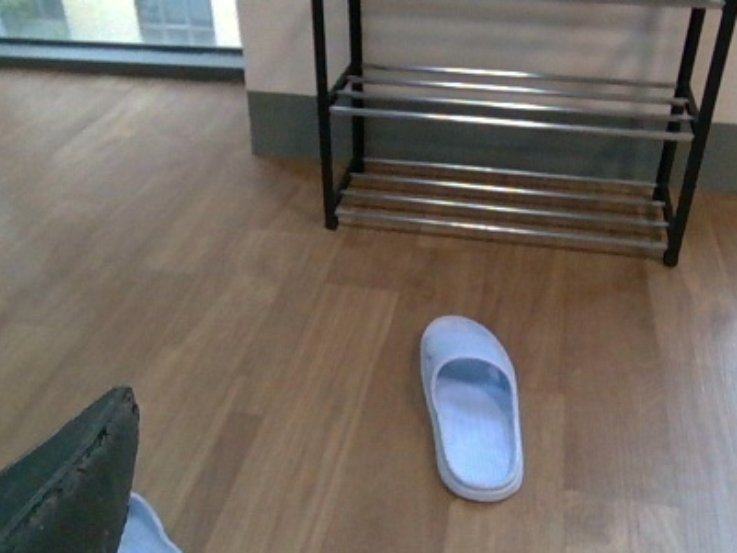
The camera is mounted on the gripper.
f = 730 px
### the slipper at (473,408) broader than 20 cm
No

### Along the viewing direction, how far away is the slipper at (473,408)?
The depth is 80.5 cm.

